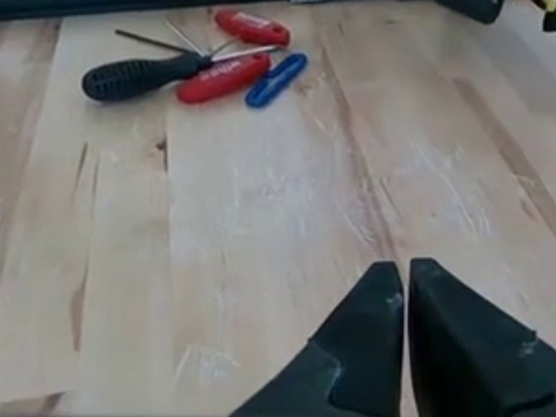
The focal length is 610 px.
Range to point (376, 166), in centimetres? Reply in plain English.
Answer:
From where the picture was taken, point (376, 166) is about 39.5 centimetres away.
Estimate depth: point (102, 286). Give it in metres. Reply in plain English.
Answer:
The distance from the camera to point (102, 286) is 0.335 metres.
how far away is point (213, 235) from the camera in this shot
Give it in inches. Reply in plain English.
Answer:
The estimated depth of point (213, 235) from the camera is 14.1 inches.
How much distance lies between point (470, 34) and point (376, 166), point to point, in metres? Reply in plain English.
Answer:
A straight line from point (470, 34) to point (376, 166) would be 0.204 metres long.
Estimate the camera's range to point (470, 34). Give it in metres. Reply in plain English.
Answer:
The estimated depth of point (470, 34) from the camera is 0.518 metres.
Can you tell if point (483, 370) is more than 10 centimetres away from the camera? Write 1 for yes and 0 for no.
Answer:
0
